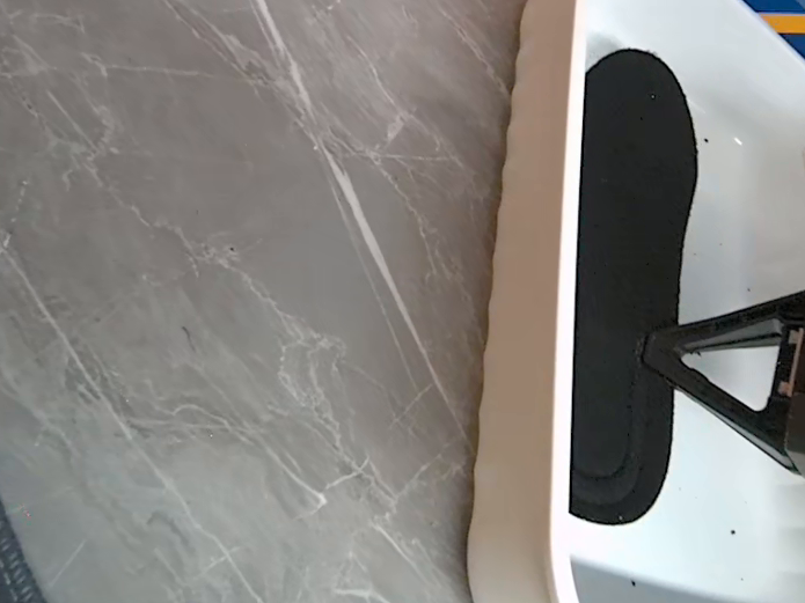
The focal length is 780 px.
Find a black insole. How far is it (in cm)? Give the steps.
Position in the image: (638, 129)
Endpoints: (623, 522), (644, 52)
Size in pixels = √((644 − 623)² + (522 − 52)²) = 470 px
Actual size ≈ 25.0 cm
Distance from the camera = focal length × actual size ÷ size in pixels = 780 × 25.0 ÷ 470 = 41.5 cm
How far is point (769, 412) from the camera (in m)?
0.315
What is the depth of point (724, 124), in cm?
51.1
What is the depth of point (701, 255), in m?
0.463
